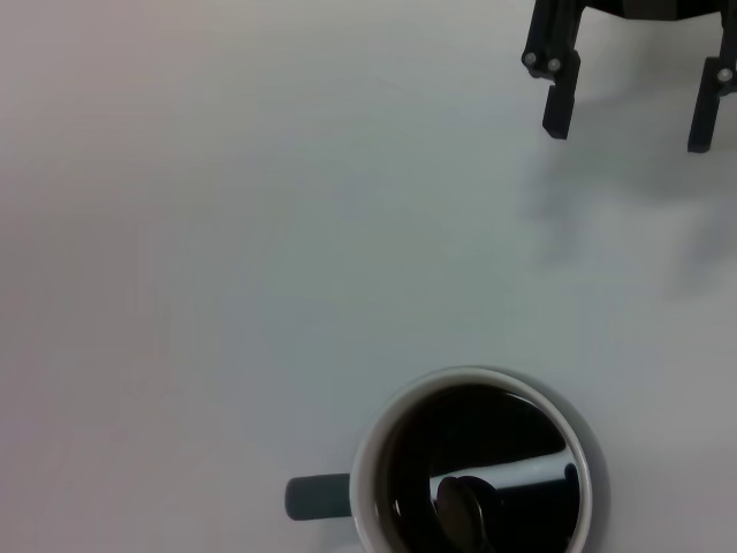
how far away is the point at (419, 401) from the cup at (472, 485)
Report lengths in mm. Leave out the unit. 42
